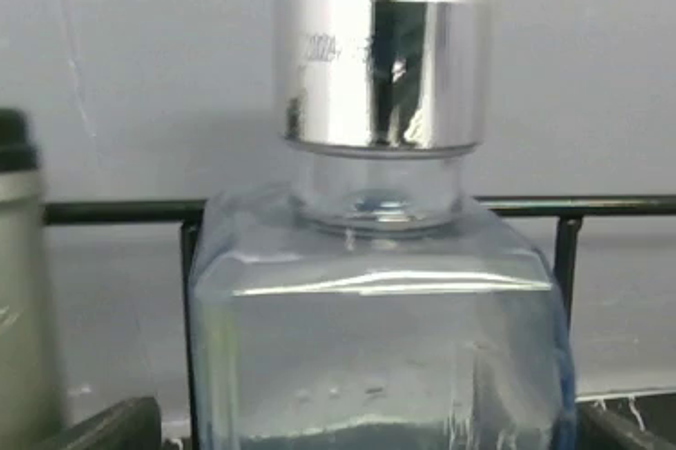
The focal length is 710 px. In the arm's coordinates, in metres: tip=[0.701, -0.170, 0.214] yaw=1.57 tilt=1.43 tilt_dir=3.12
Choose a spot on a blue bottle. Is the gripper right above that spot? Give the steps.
Blue bottle: at (383, 358)
Going straight down, the gripper lands at: (363, 419)
Offset right in the image ≈ -0.004 m
Offset up in the image ≈ -0.012 m (measured parallel to the ground, though from here the point appears above the landing spot)
Image right, in the arm's axes = (cos(yaw), sin(yaw)) = (cos(1.57), sin(1.57)) = (0.001, 1.000)
Image up, in the arm's axes = (-sin(yaw), cos(yaw)) = (-1.000, 0.001)
Move = offset right × image right + offset up × image up = -0.004 × (0.001, 1.000) + (-0.012) × (-1.000, 0.001) = (0.012, -0.004) m
Target = tip + move = (0.701, -0.170) + (0.012, -0.004) = (0.713, -0.174) m
Length of the move = √(0.012² + (-0.004)²) = 0.013 m
Lined up (within 0.02 m)? 0.013 < 0.02, so yes
